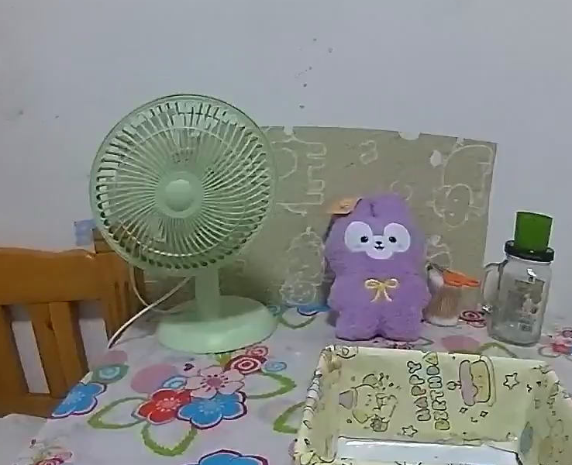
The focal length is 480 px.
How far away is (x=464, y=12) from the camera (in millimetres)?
658

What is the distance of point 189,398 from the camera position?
0.486 metres

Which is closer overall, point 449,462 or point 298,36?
point 449,462

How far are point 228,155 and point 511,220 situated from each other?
0.466 metres

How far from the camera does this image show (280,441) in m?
0.406

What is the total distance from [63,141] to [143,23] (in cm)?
23.0

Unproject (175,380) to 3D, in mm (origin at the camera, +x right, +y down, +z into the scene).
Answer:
(-131, 166, 526)

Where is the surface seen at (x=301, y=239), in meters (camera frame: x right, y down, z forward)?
(0.024, 0.012, 0.752)

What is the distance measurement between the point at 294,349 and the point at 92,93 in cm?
53.2

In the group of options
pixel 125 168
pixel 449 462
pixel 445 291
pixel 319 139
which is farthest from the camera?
pixel 319 139

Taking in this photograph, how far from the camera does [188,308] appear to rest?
69.2 cm

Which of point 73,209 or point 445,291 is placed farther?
point 73,209

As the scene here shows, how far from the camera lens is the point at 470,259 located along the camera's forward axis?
2.399 feet

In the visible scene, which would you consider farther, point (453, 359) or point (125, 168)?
point (125, 168)

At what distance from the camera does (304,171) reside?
73.2cm

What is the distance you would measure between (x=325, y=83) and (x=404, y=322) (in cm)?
37.5

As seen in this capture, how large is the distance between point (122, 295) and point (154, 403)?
30.7 centimetres

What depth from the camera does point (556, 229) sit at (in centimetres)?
70.4

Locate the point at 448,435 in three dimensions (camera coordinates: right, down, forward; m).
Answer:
(0.139, 0.170, 0.364)

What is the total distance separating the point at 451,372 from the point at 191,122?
1.208ft

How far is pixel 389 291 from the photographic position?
61.5 centimetres

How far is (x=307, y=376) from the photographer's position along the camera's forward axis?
1.732 ft

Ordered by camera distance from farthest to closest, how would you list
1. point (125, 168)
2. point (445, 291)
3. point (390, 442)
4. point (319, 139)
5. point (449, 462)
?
point (319, 139), point (445, 291), point (125, 168), point (390, 442), point (449, 462)
